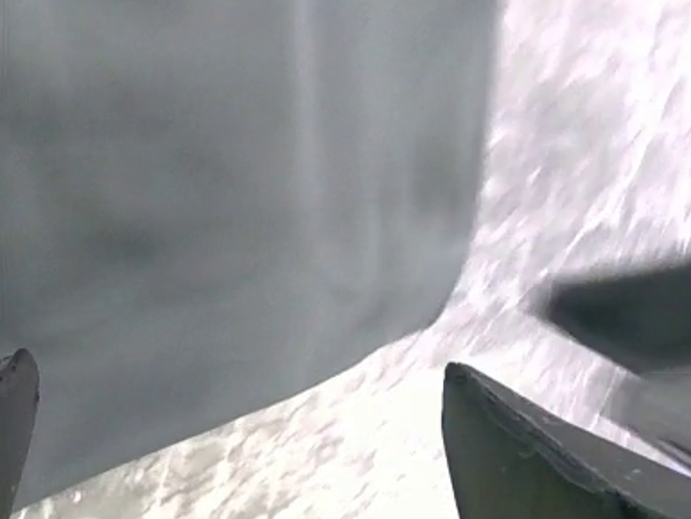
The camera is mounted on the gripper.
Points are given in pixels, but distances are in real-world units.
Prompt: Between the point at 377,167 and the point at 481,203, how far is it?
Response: 0.089 m

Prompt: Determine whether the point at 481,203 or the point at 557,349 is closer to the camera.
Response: the point at 481,203

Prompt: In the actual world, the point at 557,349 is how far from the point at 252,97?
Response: 0.305 m

